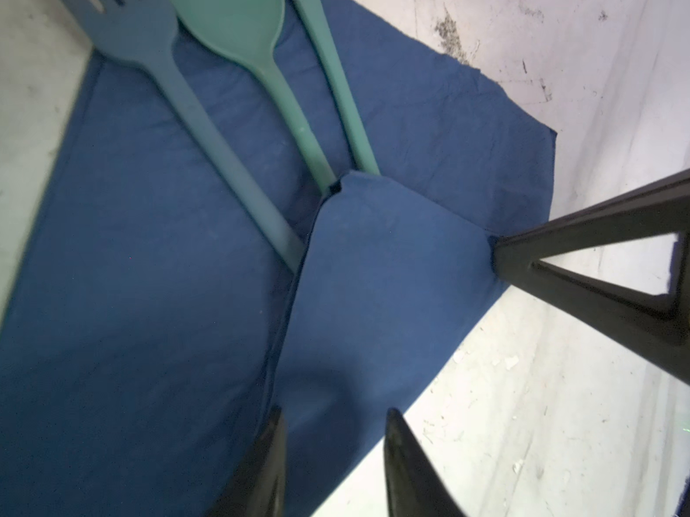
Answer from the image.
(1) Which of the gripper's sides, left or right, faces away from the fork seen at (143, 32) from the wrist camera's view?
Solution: Right
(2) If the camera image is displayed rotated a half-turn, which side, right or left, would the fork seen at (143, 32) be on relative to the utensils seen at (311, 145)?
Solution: Right
